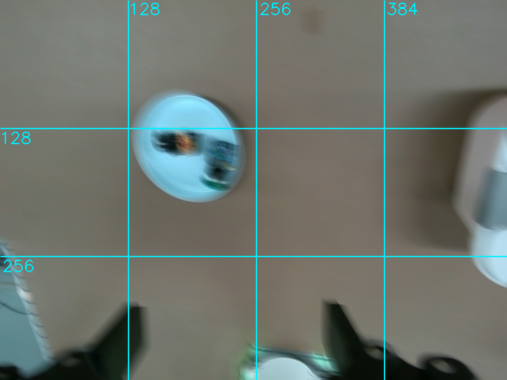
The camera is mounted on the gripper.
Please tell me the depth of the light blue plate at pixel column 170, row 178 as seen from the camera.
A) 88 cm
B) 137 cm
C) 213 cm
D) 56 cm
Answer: D) 56 cm
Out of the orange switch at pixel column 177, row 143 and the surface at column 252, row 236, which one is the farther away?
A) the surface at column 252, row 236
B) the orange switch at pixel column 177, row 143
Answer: A) the surface at column 252, row 236
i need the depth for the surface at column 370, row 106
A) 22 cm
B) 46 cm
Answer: B) 46 cm
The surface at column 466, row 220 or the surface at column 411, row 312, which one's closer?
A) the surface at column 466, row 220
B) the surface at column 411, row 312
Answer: A) the surface at column 466, row 220
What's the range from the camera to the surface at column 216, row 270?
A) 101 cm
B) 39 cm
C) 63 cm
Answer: C) 63 cm
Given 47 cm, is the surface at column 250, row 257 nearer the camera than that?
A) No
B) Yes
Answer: A) No
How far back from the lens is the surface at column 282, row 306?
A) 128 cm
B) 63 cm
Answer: B) 63 cm
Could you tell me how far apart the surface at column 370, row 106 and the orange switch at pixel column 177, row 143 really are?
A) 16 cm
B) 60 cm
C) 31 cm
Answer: C) 31 cm
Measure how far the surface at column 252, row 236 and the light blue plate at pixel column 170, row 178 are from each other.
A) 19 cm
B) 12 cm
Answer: A) 19 cm
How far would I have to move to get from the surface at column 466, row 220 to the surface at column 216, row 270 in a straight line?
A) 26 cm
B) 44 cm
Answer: B) 44 cm
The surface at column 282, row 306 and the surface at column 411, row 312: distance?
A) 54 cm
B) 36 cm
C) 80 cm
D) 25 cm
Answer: D) 25 cm
